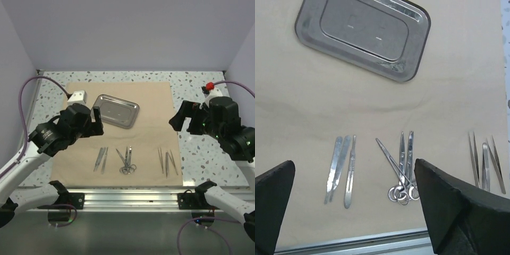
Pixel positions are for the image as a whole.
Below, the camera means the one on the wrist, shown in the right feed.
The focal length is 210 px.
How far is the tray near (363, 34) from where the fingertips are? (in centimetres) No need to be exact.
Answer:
approx. 32 centimetres
